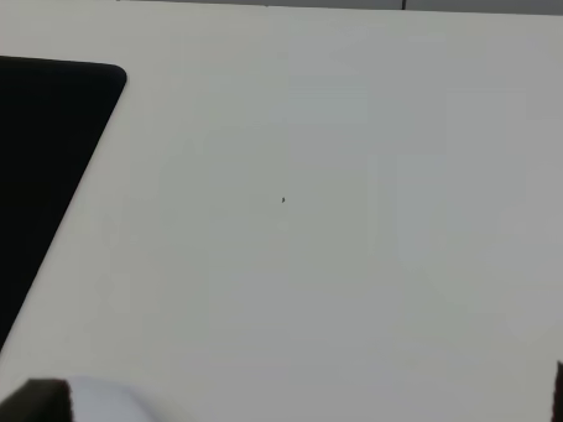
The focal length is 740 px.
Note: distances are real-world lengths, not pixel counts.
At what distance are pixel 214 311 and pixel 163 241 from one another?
0.213 ft

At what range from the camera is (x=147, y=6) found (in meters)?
0.658

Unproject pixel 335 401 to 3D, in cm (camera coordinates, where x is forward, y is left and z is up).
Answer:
(39.5, -2.9, -10.1)

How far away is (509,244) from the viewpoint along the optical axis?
0.463 metres

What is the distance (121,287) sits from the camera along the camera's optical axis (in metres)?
0.452

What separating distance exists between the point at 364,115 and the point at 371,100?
0.018 m

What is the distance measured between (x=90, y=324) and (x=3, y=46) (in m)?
0.304

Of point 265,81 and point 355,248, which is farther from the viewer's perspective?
point 265,81

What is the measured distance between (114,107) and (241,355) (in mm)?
242

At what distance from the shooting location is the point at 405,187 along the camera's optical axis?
0.499 m

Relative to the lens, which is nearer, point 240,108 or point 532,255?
point 532,255

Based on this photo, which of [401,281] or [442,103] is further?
[442,103]

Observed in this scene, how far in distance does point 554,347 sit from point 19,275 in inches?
12.43

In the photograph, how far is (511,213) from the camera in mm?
479

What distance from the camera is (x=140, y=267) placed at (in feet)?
1.513

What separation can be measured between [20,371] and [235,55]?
1.008 feet

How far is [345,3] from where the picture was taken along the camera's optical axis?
0.716 m

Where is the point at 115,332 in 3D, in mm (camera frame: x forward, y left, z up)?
(430, 95, -70)

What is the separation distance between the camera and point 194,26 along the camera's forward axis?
0.636 metres

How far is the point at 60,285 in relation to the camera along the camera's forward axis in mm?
454

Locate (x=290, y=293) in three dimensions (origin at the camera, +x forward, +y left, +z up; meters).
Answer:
(0.443, -0.005, -0.049)
